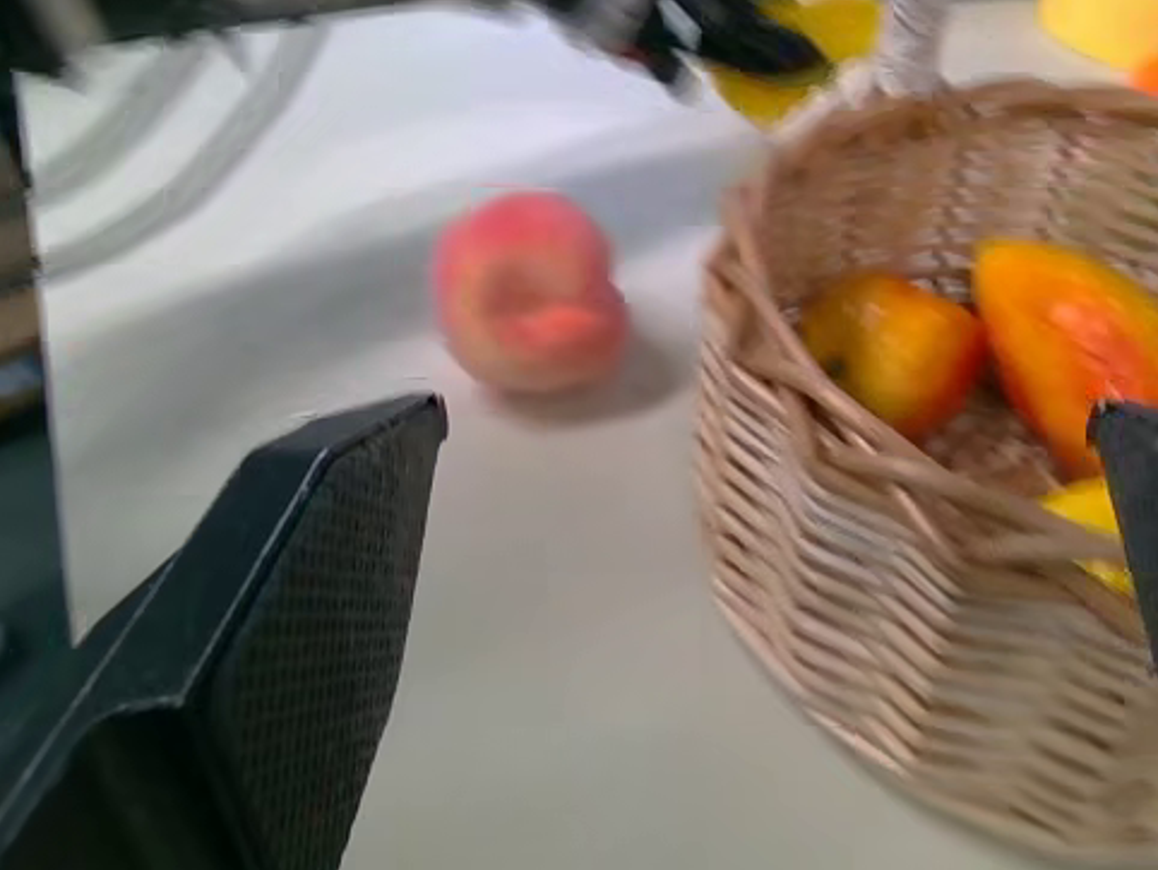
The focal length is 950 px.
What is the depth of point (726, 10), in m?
0.360
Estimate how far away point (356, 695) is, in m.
0.076
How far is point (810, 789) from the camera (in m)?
0.222
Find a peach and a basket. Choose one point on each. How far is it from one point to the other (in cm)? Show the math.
Peach: pixel (529, 292), depth ≈ 29.5 cm
Basket: pixel (967, 594), depth ≈ 17.3 cm
Difference in the image plane ≈ 12.0 cm
Depth difference = 29.5 - 17.3 = 12.2 cm
Distance = √(difference in the image plane² + depth difference²) = √(12.0² + 12.2²) = 17.1 cm
